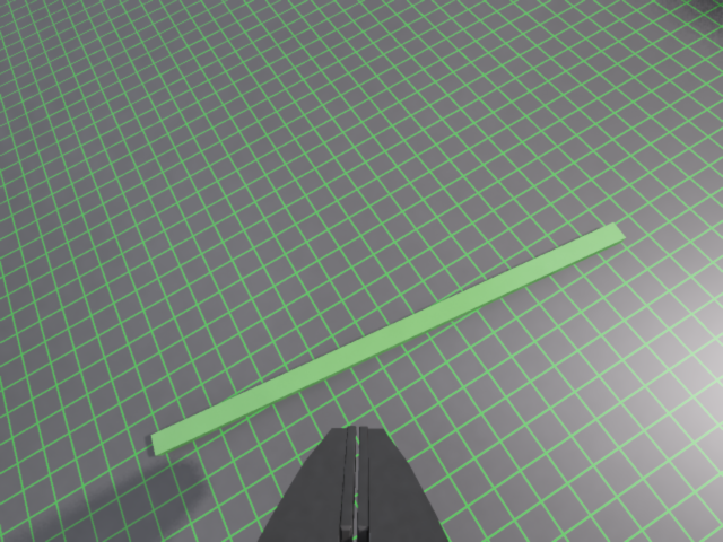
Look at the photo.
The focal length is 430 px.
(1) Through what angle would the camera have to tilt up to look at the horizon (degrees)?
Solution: 66 degrees
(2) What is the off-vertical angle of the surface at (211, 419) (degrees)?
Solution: 90 degrees
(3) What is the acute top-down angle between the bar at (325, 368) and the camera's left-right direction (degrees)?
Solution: 24 degrees
